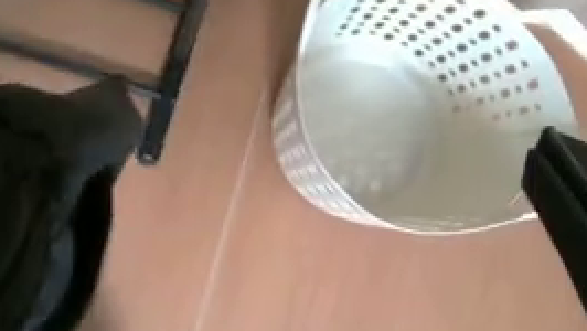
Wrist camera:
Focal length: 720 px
Q: Checking: how far is the surface at column 301, row 310 from my camera right now? Measure in m.
A: roughly 1.30 metres
Q: I'm checking: the surface at column 259, row 281 further than 3 metres from the camera? Return a boolean.
A: false
Q: Length of the straight line joining the surface at column 301, row 310 and the surface at column 347, row 120? Measure in m.
A: roughly 0.36 metres
Q: At what distance from the camera does the surface at column 347, row 120 appear? Measure in m.
A: roughly 1.34 metres
